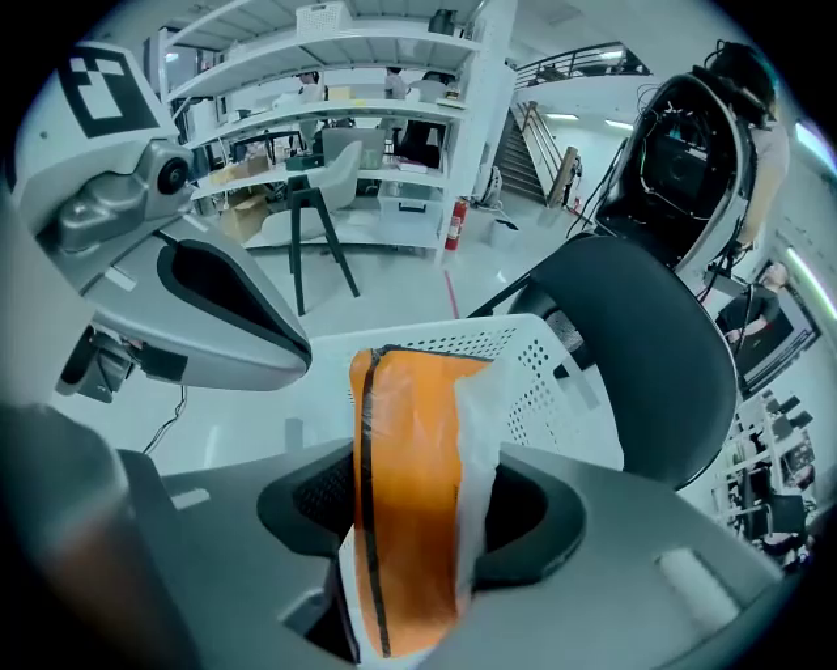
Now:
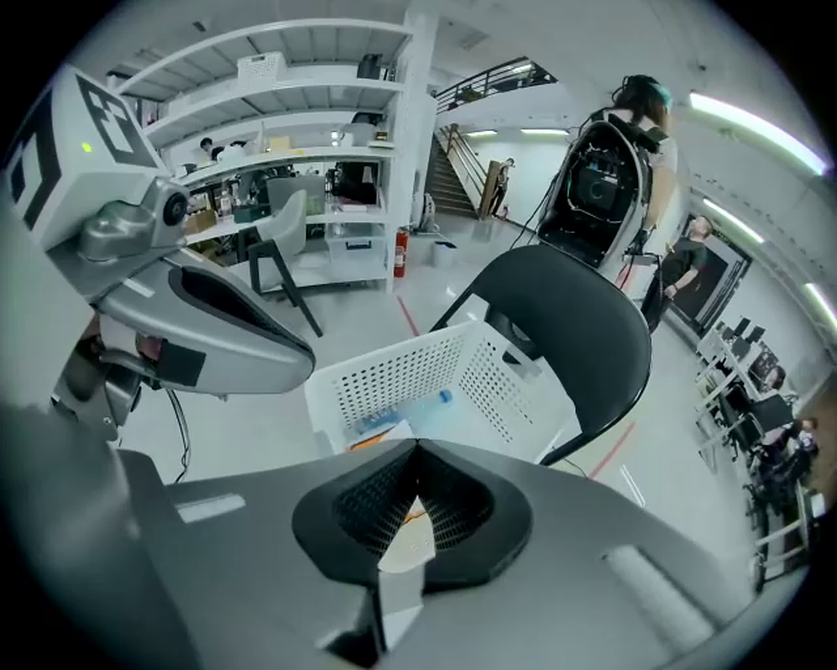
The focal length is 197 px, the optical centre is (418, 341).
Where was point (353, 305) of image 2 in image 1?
[396, 271]
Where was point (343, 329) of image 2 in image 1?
[381, 293]
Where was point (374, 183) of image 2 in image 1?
[439, 147]
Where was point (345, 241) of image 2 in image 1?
[399, 201]
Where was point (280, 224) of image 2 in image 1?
[331, 175]
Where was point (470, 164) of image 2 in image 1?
[545, 146]
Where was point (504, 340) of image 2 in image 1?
[561, 351]
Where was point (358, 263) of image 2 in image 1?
[409, 227]
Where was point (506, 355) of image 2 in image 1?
[559, 367]
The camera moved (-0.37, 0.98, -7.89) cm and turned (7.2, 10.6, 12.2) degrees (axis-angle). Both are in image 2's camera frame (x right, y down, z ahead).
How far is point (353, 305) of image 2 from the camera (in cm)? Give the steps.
Match in image 1: (396, 271)
Lens distortion: small
With the camera's turn undone = (396, 271) rotated by (-7.2, -10.6, -12.2) degrees = (347, 305)
Shift in x = 347 − 353 = -6 px, too small to triangulate
Depth ≈ 143.6 cm
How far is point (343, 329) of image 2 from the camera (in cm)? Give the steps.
Match in image 1: (381, 293)
Lens distortion: small
With the camera's turn undone = (381, 293) rotated by (-7.2, -10.6, -12.2) degrees = (336, 330)
Shift in x = 336 − 343 = -7 px, too small to triangulate
Depth ≈ 125.5 cm
